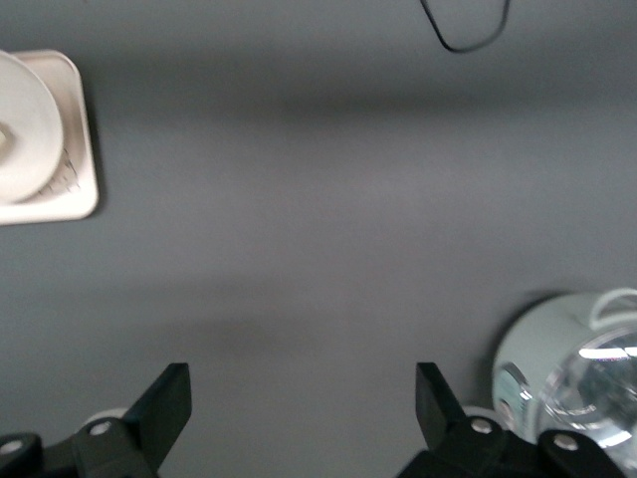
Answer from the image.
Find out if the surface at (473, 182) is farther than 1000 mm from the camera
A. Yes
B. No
B
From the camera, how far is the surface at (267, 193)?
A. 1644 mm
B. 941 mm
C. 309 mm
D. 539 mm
D
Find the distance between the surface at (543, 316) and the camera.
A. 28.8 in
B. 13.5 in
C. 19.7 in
C
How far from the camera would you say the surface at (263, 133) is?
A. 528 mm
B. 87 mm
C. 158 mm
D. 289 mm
A
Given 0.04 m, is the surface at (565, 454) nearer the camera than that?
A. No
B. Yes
A
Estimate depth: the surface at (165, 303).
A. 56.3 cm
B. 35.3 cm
A
